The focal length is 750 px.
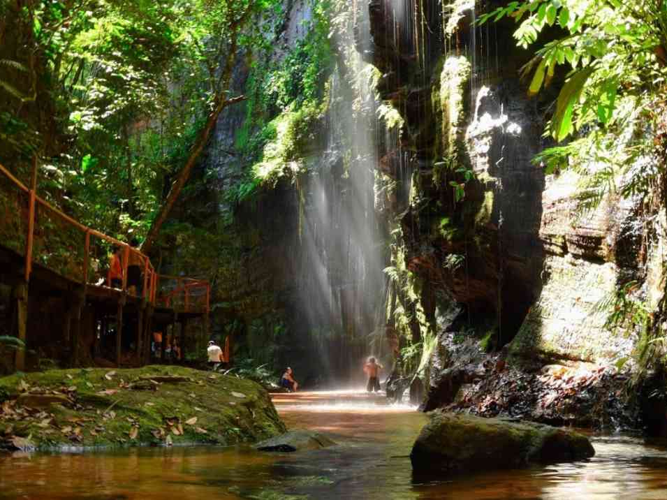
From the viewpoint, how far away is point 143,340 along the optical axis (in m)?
18.4

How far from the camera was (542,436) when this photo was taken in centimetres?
638

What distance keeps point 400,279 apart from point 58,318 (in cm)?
1064

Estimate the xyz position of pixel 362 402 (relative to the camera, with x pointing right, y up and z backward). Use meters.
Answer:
(0.73, -3.90, -19.24)

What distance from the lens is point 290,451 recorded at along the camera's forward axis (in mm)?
6691

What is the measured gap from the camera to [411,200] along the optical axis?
18267mm

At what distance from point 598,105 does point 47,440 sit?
20.3 ft

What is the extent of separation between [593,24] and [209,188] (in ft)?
90.2

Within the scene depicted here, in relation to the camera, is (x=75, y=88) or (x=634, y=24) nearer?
(x=634, y=24)

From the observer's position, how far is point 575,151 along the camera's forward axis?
978 centimetres

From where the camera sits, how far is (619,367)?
34.3 feet

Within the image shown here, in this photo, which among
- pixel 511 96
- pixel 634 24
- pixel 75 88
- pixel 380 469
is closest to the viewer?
pixel 380 469

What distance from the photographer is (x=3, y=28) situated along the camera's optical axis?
50.5 feet

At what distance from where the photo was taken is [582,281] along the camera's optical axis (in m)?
12.5

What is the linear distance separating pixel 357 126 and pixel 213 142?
32.3ft

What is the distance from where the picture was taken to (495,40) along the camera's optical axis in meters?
16.4

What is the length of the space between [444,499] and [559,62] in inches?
184

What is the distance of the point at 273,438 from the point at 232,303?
26.5 m

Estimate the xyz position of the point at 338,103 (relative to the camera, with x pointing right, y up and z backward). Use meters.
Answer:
(0.20, 5.91, -30.22)

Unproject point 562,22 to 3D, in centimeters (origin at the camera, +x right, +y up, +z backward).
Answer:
(188, 187, -614)

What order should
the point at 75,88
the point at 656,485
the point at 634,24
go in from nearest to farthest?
the point at 656,485 → the point at 634,24 → the point at 75,88

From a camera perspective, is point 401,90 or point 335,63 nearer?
point 401,90

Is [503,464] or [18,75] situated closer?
[503,464]
